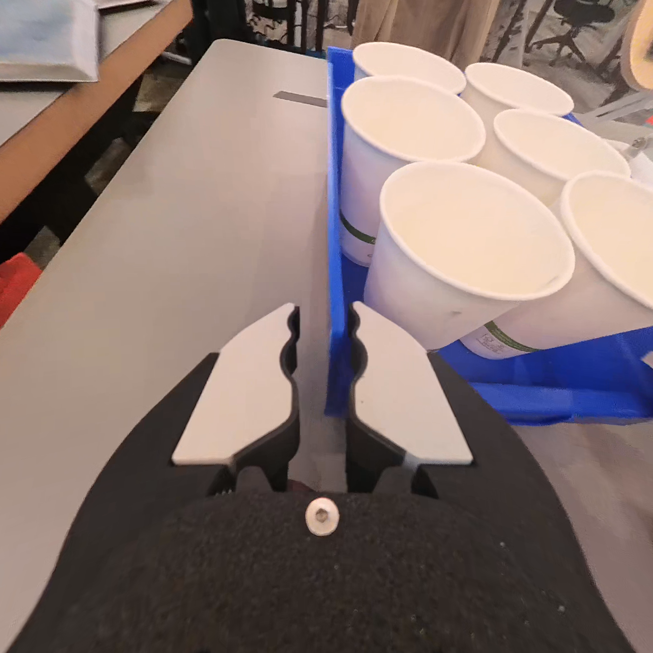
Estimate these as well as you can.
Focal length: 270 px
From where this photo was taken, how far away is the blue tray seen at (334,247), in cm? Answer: Somewhere near 13.3cm.
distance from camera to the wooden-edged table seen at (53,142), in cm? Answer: The depth is 23.1cm.
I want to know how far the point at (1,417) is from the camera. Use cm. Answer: It's about 15.6cm away.
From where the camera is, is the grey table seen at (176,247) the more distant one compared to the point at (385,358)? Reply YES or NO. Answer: YES
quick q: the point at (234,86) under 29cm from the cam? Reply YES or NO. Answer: NO
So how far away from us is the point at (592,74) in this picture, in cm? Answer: Estimated at 322.8cm.
